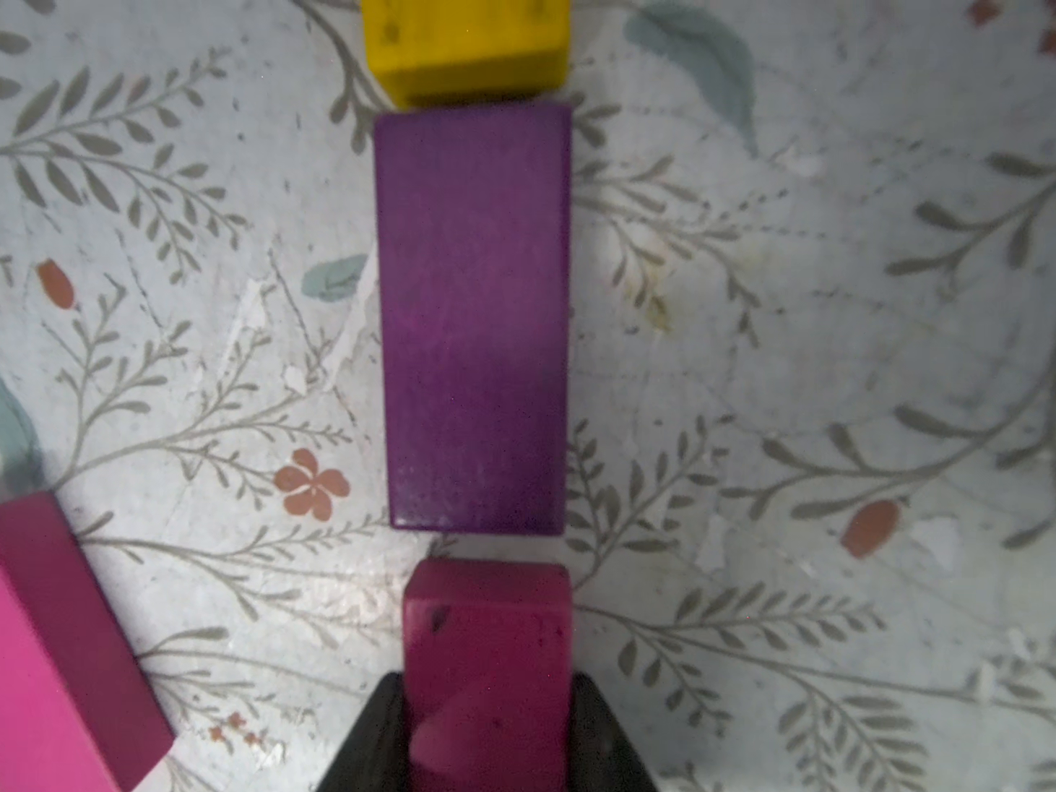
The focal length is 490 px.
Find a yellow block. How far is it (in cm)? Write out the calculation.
Position in the image: (469, 45)
Edge pixels: (365, 55), (568, 55)
Size in pixels = 568 - 365 = 203 px
Actual size ≈ 2.8 cm
Distance = focal length × actual size / size in pixels = 490 × 2.8 / 203 = 6.8 cm
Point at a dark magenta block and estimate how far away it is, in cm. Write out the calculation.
Position in the image: (487, 639)
Edge pixels: (407, 712), (569, 712)
Size in pixels = 569 - 407 = 162 px
Actual size ≈ 2.7 cm
Distance = focal length × actual size / size in pixels = 490 × 2.7 / 162 = 8.2 cm
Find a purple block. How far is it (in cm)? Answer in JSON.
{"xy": [472, 316], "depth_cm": 7.2}
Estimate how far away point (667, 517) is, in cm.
8.8
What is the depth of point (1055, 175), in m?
0.07
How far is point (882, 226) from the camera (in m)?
0.08
